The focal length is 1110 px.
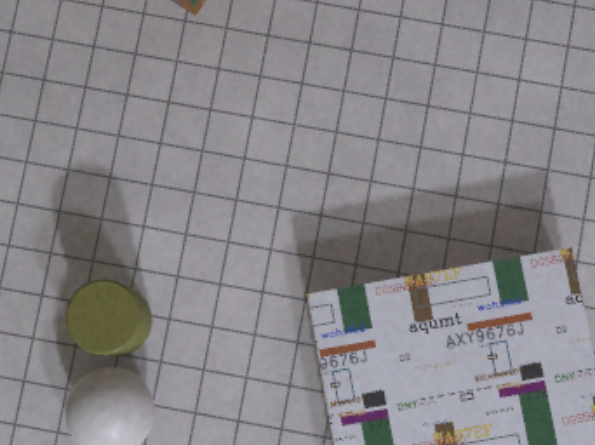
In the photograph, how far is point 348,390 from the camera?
531 mm

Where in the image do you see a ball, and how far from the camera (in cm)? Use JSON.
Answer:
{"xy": [110, 411], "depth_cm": 51.6}

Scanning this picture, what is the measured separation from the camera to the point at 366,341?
534 millimetres

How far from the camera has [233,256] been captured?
56.8 cm

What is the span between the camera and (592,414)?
1.732 feet

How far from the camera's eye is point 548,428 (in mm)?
527

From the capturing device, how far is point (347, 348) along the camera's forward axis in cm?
53.4

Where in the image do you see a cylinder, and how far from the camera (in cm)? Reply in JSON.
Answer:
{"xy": [108, 318], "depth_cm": 52.5}
